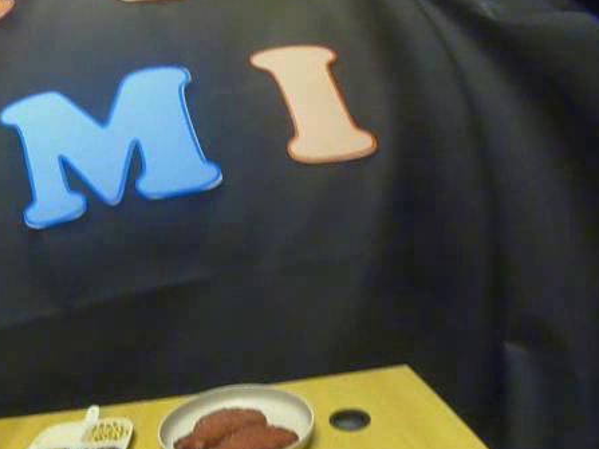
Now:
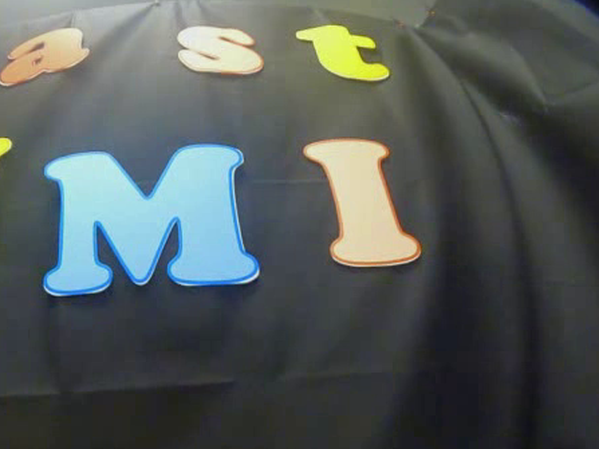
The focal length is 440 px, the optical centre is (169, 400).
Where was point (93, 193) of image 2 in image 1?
[51, 130]
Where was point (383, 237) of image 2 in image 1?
[338, 134]
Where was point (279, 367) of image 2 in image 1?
[253, 263]
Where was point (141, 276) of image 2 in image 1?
[113, 197]
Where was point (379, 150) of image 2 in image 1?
[326, 54]
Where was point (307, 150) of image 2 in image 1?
[254, 60]
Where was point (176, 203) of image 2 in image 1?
[132, 126]
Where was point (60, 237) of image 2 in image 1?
[30, 175]
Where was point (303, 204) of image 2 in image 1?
[256, 110]
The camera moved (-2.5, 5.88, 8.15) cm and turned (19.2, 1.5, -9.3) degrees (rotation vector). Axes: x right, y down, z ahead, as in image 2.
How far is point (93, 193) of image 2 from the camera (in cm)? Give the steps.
In image 1: (51, 130)
Lens distortion: too large to triangulate
Depth by eye ~ 64.7 cm
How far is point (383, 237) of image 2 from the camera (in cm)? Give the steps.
In image 1: (338, 134)
Lens distortion: too large to triangulate
Depth by eye ~ 61.1 cm
